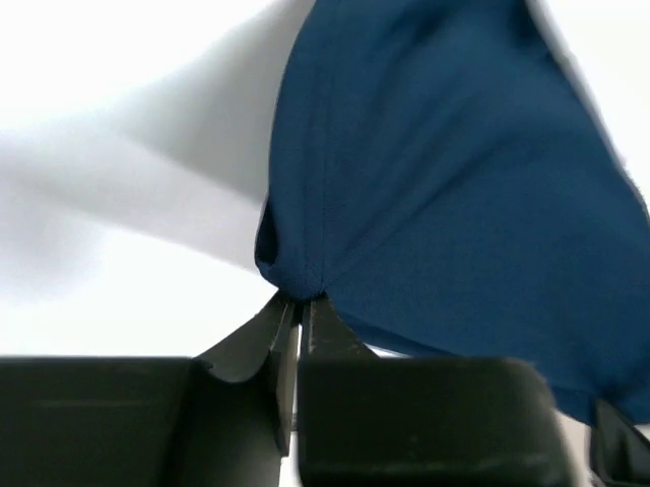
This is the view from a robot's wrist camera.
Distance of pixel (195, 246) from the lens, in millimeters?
332 millimeters
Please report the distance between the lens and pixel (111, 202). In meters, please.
0.285 meters
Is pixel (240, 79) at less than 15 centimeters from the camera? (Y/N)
N
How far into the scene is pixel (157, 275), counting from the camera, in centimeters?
32.9 centimeters
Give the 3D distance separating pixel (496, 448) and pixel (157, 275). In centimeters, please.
33.3 centimeters
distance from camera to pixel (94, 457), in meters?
0.029 meters
